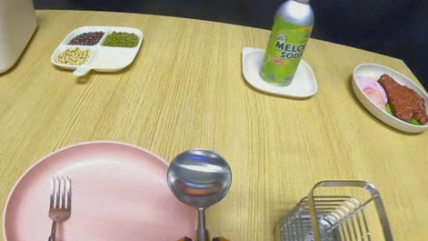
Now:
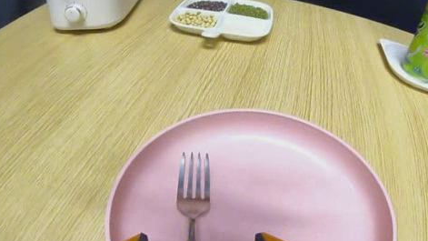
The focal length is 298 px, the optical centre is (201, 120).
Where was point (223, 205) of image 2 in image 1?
[79, 213]
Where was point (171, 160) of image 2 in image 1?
[44, 183]
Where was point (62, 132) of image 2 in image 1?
out of view
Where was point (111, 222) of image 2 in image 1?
[6, 228]
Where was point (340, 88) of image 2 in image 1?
[188, 106]
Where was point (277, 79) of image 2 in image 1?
[132, 106]
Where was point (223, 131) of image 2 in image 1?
[79, 158]
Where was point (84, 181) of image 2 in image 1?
out of view
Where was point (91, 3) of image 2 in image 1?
out of view
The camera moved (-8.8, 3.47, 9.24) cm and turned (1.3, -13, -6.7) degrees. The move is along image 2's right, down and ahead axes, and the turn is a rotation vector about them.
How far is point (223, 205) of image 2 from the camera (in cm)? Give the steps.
Match in image 1: (79, 213)
Lens distortion: too large to triangulate
Depth ≈ 20.0 cm
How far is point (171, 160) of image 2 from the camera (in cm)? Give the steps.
Match in image 1: (44, 183)
Lens distortion: too large to triangulate
Depth ≈ 22.3 cm
